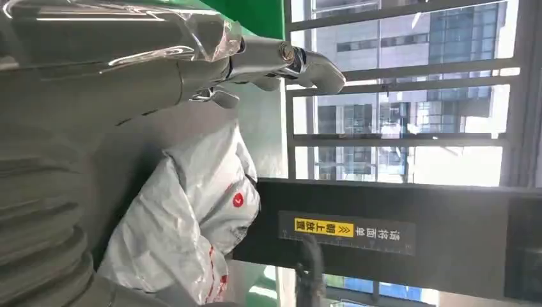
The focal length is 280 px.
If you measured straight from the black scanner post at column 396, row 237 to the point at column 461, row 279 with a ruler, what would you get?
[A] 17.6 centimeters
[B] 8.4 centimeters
[B] 8.4 centimeters
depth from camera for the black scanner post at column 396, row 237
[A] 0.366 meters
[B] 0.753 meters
[A] 0.366 meters
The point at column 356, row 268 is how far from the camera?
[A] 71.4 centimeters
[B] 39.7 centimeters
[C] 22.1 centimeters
[B] 39.7 centimeters
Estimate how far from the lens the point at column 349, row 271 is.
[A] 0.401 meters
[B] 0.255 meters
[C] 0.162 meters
[A] 0.401 meters
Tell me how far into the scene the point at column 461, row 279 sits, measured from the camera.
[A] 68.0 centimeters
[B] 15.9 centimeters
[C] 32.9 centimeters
[C] 32.9 centimeters
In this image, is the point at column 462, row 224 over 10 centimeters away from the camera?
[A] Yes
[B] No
[A] Yes
